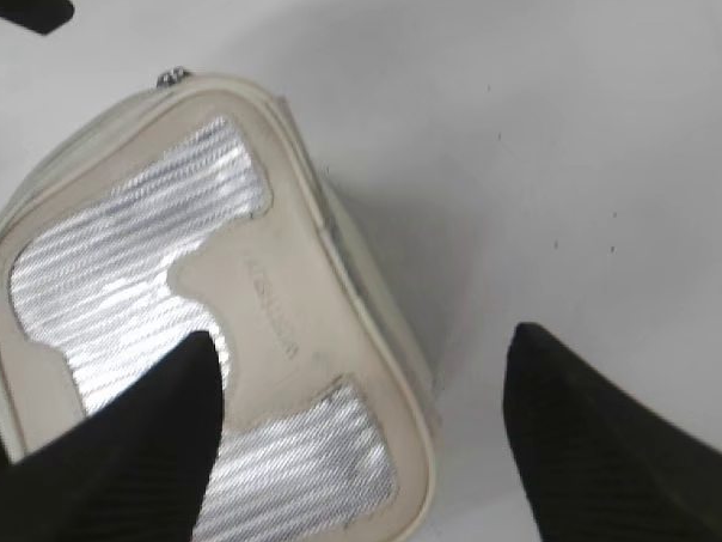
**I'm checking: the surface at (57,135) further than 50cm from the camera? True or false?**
false

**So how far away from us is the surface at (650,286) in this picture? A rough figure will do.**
It's 33cm away.

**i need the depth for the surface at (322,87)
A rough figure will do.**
Roughly 36cm.

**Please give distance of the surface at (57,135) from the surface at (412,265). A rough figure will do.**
Just about 24cm.

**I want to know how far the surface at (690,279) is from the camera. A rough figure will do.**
The surface at (690,279) sits about 33cm away.

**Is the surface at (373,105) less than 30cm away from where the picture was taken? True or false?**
false

